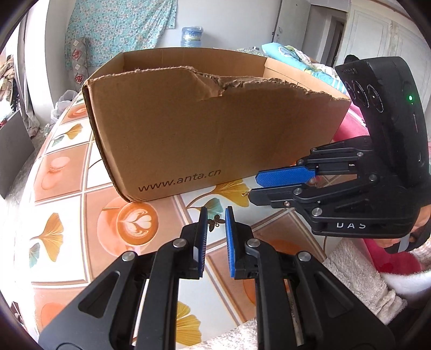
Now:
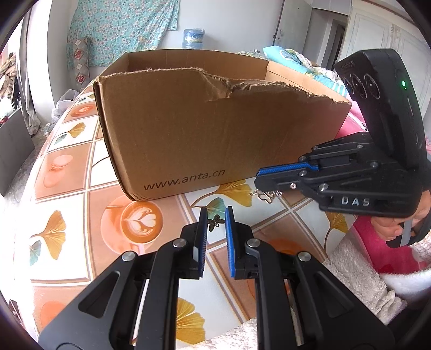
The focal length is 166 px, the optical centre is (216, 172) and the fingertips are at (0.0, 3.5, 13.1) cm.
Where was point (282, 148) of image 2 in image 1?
[280, 147]
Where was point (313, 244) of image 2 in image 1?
[314, 245]
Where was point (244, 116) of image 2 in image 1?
[238, 115]
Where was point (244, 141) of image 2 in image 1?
[239, 141]
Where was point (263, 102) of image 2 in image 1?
[258, 100]
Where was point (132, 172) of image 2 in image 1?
[125, 174]
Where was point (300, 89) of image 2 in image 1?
[297, 85]
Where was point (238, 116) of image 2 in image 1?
[232, 115]
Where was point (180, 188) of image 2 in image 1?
[175, 189]
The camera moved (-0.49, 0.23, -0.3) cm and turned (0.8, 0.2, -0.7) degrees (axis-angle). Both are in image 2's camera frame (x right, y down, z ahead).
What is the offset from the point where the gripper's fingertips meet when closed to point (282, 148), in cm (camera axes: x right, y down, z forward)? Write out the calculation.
Match in image 1: (280, 147)
Lens distortion: small
Corrected for the turn = (280, 147) rotated by (-0.8, -0.2, 0.7) degrees = (279, 150)
Parallax in x = 279 - 282 = -3 px, too small to triangulate
Estimated depth: about 17.5 cm
Right of the camera: about 7.4 cm
Down from the camera: about -2.7 cm
Offset = (right, down, depth) - fingertips = (7.4, -2.7, 17.5) - (0.0, 3.5, 13.1) = (7.4, -6.2, 4.4) cm
Between the fingers? no
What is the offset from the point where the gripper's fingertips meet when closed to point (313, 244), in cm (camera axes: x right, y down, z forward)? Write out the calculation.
Match in image 1: (314, 245)
Lens distortion: too large to triangulate
Estimated depth: about 13.7 cm
Right of the camera: about 10.0 cm
Down from the camera: about 7.4 cm
Offset = (right, down, depth) - fingertips = (10.0, 7.4, 13.7) - (0.0, 3.5, 13.1) = (10.0, 3.9, 0.6) cm
Between the fingers? no
